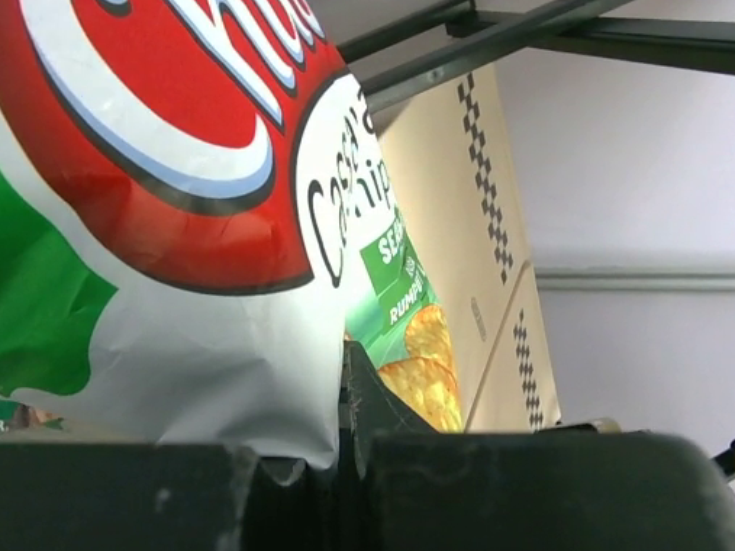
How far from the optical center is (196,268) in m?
0.079

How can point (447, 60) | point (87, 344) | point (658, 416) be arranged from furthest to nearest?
point (658, 416) → point (447, 60) → point (87, 344)

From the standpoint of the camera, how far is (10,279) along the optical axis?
73mm

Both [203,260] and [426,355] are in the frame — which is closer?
[203,260]

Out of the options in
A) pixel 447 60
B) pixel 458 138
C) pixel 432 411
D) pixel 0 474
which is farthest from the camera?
pixel 458 138

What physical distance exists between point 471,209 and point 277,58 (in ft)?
1.124

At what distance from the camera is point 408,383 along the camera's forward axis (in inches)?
6.41

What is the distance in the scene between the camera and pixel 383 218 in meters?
0.166

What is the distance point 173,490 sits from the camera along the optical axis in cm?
3.2

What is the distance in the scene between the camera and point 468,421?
429mm

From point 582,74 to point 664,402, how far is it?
443mm

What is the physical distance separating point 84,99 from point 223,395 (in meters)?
0.044

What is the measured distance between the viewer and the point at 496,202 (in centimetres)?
50.1

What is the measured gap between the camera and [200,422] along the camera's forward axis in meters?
0.080

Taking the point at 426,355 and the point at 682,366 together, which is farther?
the point at 682,366

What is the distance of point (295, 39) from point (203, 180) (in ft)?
0.211

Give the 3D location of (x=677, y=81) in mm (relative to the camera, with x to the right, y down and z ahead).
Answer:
(287, -179, 535)

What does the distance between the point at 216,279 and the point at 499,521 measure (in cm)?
5.9

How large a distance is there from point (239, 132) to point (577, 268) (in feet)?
2.691

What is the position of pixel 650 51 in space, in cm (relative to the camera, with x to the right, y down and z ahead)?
(13.3, -10.5, 27.1)

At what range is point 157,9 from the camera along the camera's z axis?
90mm

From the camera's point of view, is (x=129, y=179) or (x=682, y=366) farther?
(x=682, y=366)

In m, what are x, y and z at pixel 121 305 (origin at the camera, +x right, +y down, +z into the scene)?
(-0.033, 0.004, 0.075)
